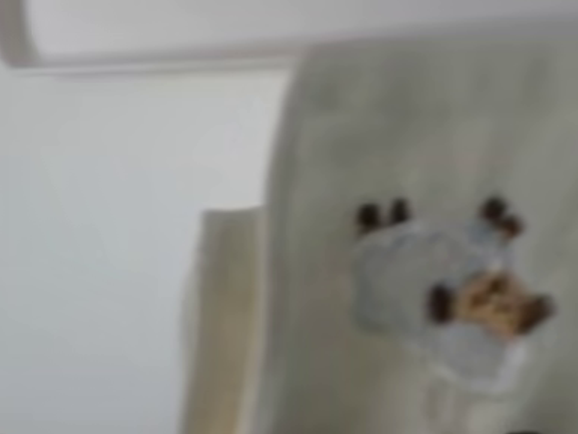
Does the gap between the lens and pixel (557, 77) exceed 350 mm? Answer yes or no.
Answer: No.
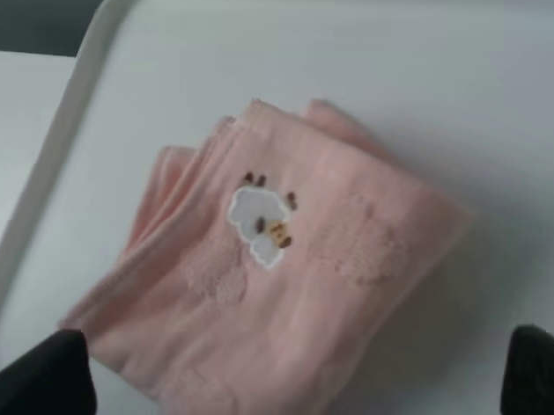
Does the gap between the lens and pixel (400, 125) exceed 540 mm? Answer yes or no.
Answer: No.
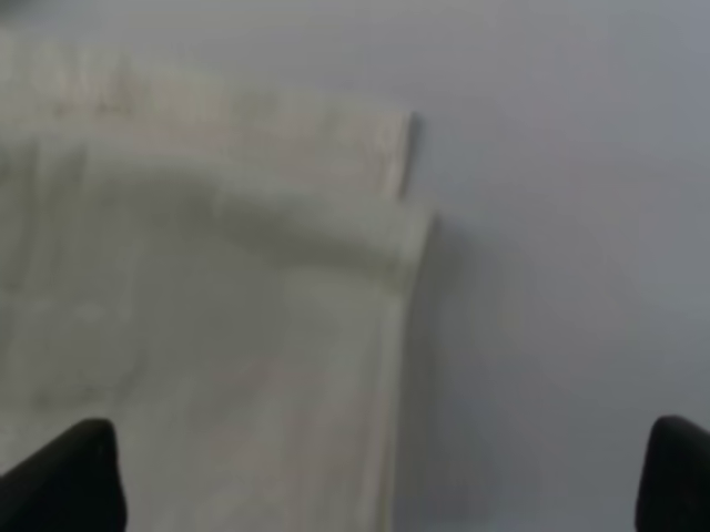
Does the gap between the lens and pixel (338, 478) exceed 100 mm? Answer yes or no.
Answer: Yes.
